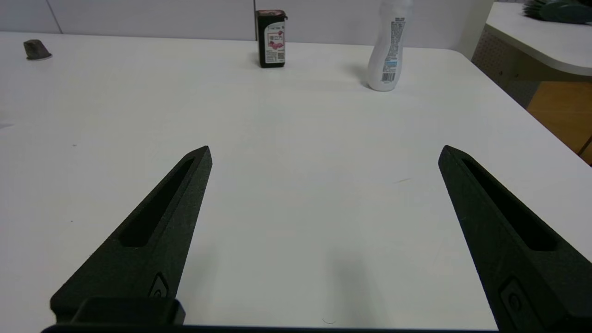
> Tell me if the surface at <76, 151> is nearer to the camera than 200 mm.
no
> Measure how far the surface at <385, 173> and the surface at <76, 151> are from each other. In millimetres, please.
roughly 314 mm
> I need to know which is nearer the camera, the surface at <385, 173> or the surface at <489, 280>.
the surface at <489, 280>
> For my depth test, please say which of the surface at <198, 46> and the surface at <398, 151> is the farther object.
the surface at <198, 46>
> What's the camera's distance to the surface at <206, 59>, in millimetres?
roughly 521 mm
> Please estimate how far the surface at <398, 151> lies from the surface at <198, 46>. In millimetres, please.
roughly 453 mm
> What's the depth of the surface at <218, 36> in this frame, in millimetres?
roughly 607 mm
